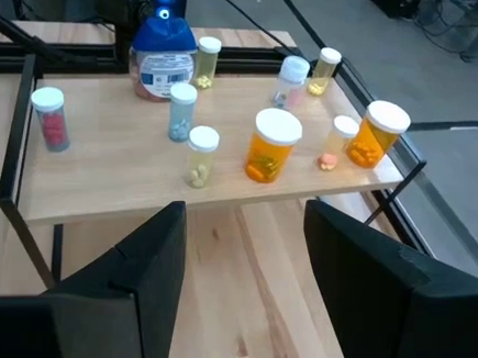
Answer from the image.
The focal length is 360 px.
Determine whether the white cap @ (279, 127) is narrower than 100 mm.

yes

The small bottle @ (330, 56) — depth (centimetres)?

44.7 cm

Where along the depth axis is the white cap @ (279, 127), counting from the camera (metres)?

0.328 m

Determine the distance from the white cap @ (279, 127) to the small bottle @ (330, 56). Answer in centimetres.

17.6 cm

